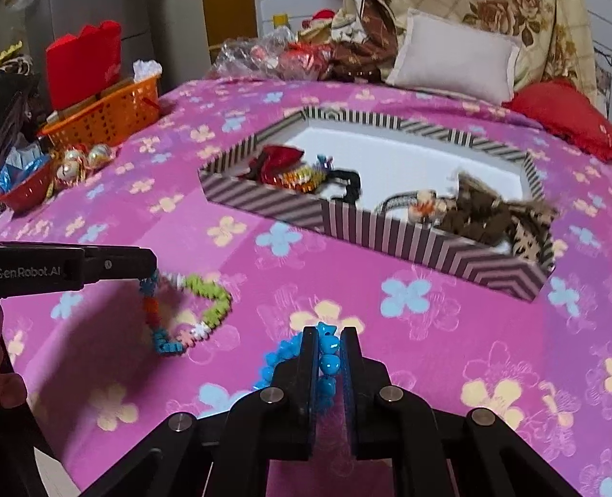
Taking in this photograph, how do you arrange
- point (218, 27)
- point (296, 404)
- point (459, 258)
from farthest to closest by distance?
point (218, 27)
point (459, 258)
point (296, 404)

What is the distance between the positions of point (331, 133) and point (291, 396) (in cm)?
40.2

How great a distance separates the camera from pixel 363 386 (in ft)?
0.255

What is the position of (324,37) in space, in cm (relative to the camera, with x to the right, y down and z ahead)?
(5.6, -79.9, 91.5)

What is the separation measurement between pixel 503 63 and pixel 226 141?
0.913 meters

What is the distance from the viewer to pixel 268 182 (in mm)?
296

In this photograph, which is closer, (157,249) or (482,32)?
(157,249)

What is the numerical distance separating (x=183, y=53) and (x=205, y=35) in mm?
223

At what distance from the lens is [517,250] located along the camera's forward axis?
0.614 ft

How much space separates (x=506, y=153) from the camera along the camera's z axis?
304 mm

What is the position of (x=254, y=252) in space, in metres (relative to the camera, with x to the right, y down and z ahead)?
(-0.043, 0.003, 0.243)

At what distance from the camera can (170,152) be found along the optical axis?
43.9 cm

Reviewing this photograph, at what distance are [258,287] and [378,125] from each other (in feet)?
0.969

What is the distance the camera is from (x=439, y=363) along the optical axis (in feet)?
0.514

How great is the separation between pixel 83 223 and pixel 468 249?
0.434 m

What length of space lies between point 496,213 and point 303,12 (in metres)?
1.276

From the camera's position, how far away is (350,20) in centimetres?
84.6

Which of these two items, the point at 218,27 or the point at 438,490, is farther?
the point at 218,27

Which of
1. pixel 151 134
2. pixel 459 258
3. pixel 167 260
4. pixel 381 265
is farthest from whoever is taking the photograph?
pixel 151 134

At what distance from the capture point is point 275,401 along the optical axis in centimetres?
7.1

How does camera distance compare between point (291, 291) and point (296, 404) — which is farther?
point (291, 291)

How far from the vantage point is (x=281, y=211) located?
0.257m

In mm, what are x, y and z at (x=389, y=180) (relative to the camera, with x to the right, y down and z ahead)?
(90, -75, 309)
